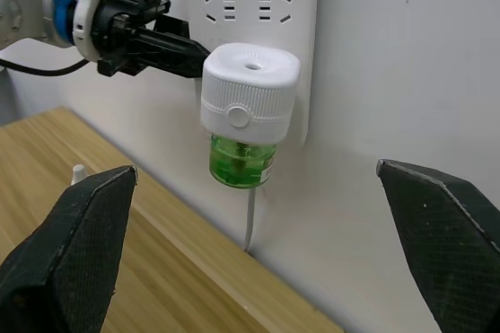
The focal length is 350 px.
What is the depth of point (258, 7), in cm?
23.8
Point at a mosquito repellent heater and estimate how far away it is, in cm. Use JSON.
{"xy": [250, 95], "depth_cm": 19.5}
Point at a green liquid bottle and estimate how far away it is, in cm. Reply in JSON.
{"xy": [242, 161], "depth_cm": 22.6}
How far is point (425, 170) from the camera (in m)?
0.09
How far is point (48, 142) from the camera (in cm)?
63.0
